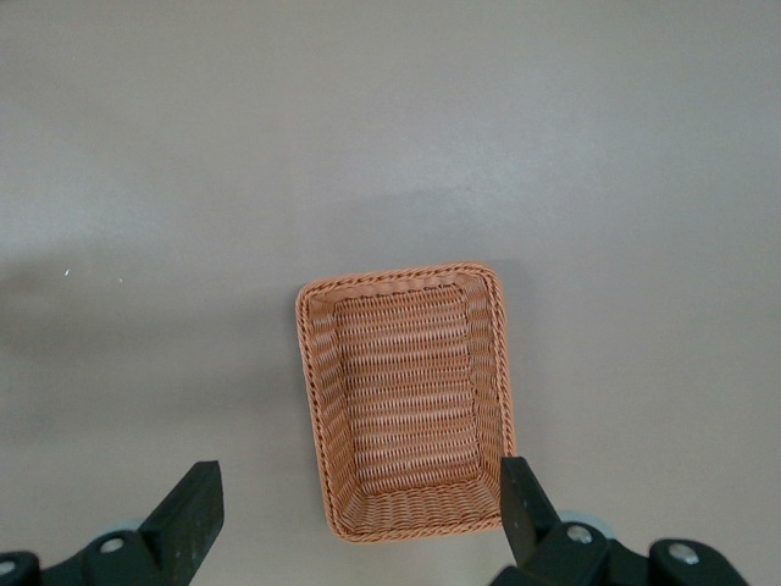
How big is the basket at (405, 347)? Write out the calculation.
True size: about 33.6 cm
Opposite edges: (395, 271), (425, 535)
Apparent size = sqrt((425 - 395)^2 + (535 - 271)^2) = 266 px
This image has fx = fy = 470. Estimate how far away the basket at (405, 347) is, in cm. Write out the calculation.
Depth = focal length * true size / apparent size = 470 * 33.6 / 266 = 59.4 cm
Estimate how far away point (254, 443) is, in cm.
64.4
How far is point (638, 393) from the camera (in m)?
0.62
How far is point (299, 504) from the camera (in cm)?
65.3
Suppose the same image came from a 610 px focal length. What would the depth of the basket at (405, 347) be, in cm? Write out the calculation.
Depth = focal length * true size / apparent size = 610 * 33.6 / 266 = 77.1 cm
